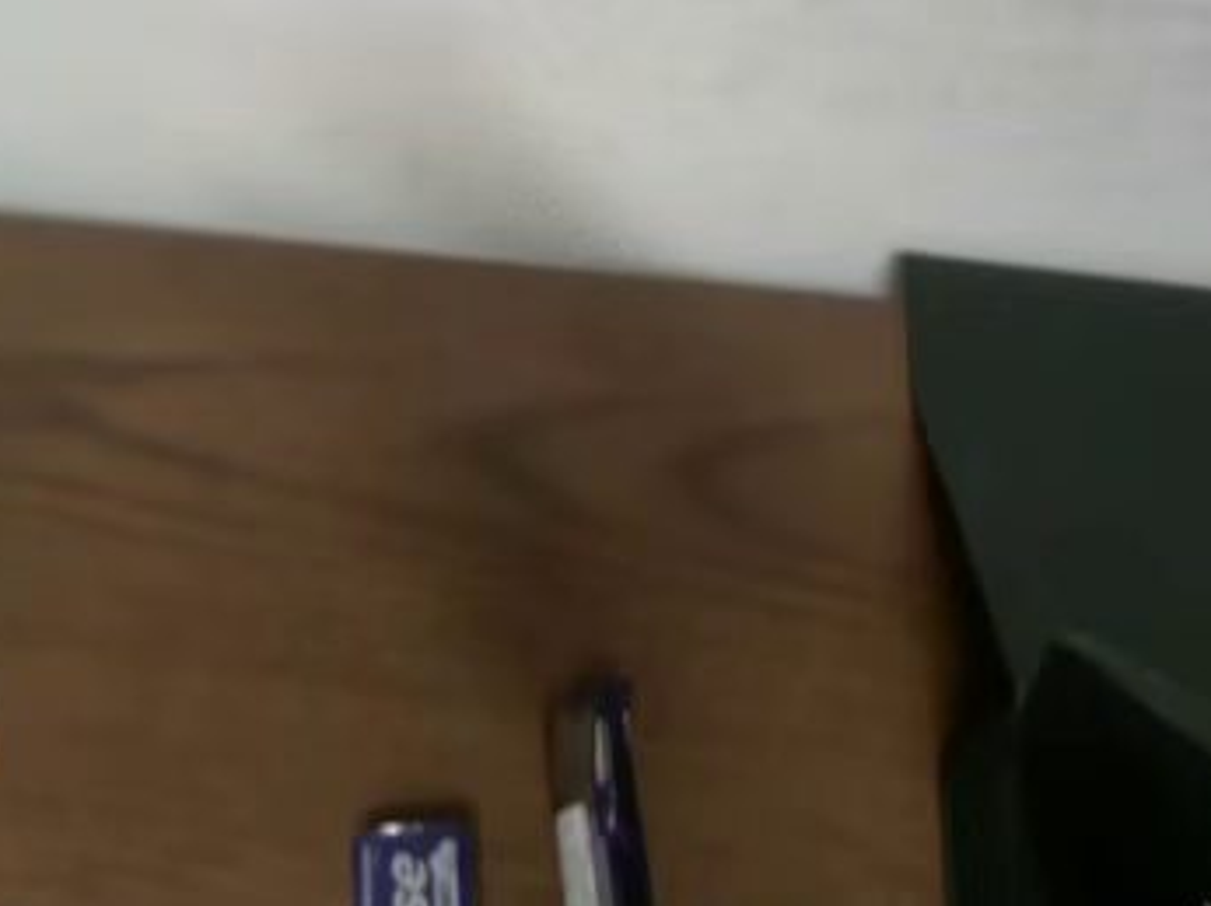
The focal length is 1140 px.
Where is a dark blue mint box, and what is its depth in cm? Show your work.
Position in the image: (414, 851)
Edge pixels: (355, 869), (474, 869)
Size in the image = 474 - 355 = 119 px
Physical size ≈ 3.8 cm
Distance from the camera = focal length * physical size / size in the image = 1140 * 3.8 / 119 = 36.4 cm
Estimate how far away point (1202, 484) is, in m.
0.439
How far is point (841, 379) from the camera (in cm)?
50.3
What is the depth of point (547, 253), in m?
0.577
